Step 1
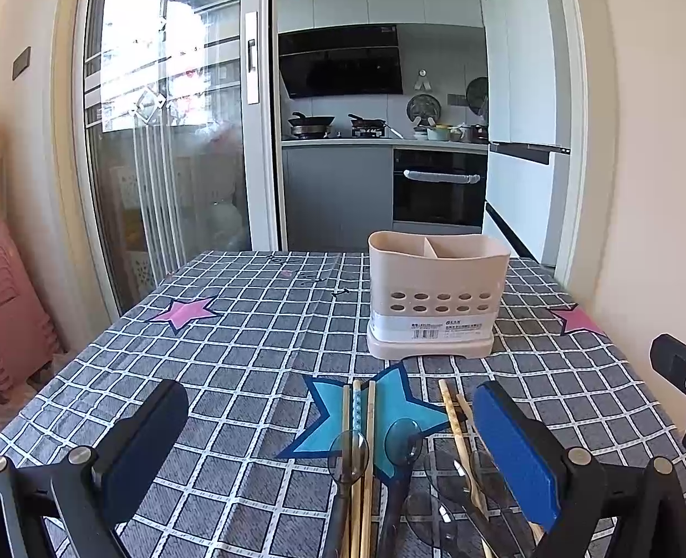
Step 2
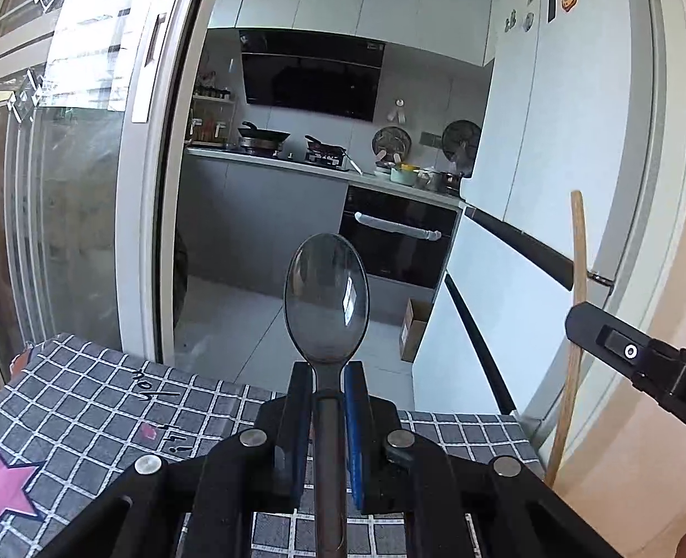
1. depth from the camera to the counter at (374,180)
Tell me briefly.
Maybe 67.7 inches.
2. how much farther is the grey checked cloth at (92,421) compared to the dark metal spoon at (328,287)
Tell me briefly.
Estimated 6.6 inches.
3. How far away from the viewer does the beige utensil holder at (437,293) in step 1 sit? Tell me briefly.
13.8 inches.
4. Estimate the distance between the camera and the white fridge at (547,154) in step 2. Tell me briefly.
That's 24.2 inches.
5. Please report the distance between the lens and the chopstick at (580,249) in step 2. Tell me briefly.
Roughly 5.4 inches from the viewpoint.
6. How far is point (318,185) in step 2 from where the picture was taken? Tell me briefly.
Depth: 68.7 inches.
